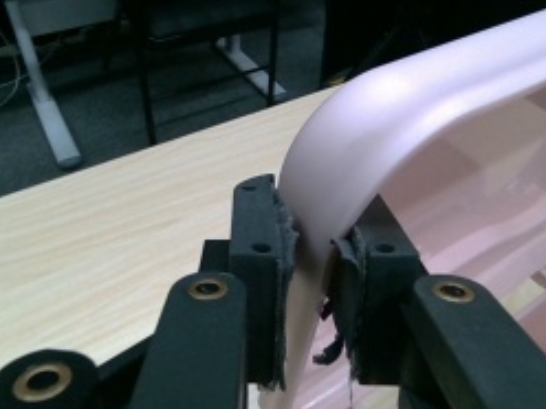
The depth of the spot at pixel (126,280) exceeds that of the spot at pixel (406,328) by thirty-two centimetres.
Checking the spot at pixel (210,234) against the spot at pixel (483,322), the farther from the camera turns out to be the spot at pixel (210,234).
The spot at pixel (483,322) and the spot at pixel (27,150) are one hundred sixty-five centimetres apart.
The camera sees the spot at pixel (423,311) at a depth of seven centimetres.
